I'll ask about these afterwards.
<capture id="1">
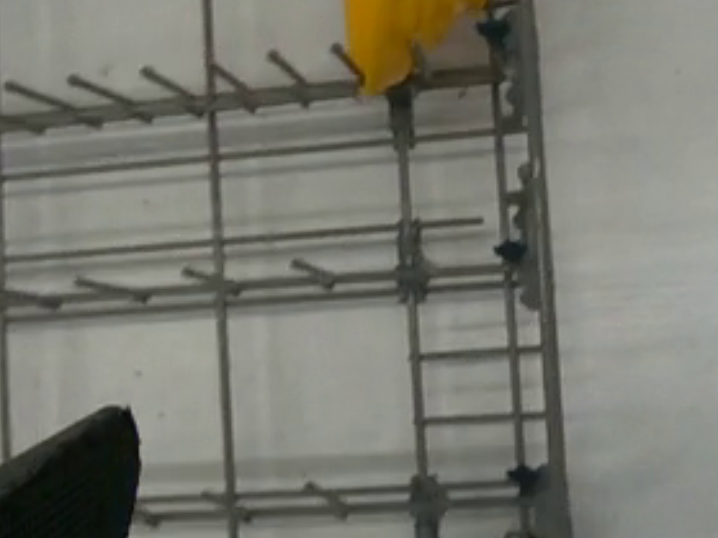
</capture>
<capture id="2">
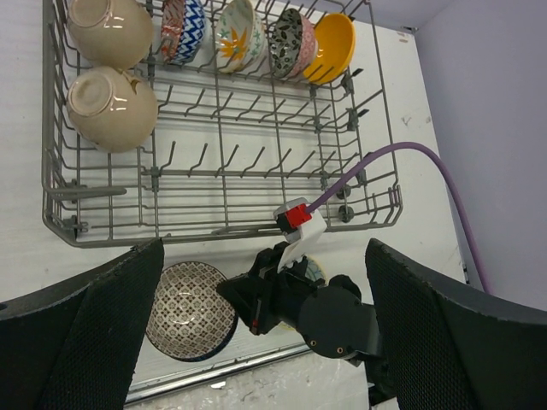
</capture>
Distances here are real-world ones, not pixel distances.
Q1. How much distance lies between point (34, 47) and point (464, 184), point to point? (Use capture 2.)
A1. It's about 92.0 cm.

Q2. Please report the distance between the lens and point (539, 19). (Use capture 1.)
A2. Roughly 47.7 cm from the viewpoint.

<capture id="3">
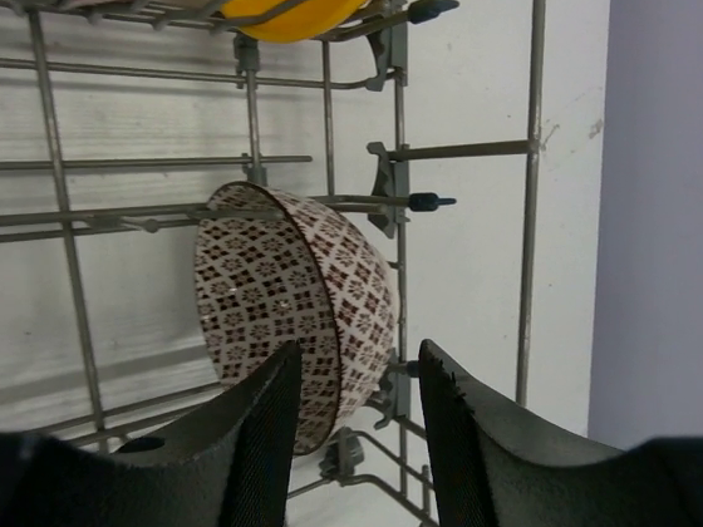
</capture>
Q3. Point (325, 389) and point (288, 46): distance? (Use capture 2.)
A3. Roughly 63.5 cm in a straight line.

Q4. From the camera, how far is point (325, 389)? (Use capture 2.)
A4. Roughly 58.2 cm from the viewpoint.

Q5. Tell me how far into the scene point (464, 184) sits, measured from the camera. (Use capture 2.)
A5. Close to 83.5 cm.

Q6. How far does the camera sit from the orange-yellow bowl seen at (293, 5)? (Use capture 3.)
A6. 19.4 cm or so.

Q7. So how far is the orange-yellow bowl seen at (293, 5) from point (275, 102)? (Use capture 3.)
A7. It comes to 9.5 cm.

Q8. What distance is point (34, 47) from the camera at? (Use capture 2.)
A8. Its depth is about 49.7 cm.

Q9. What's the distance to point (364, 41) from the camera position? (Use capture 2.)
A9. About 80.8 cm.

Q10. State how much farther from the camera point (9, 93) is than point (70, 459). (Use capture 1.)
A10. Looks like 38.7 cm.

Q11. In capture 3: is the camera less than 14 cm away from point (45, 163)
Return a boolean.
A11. False

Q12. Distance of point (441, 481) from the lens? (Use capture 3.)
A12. It's 10.5 cm away.

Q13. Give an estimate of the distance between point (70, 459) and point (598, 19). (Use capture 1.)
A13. They're about 40.2 cm apart.

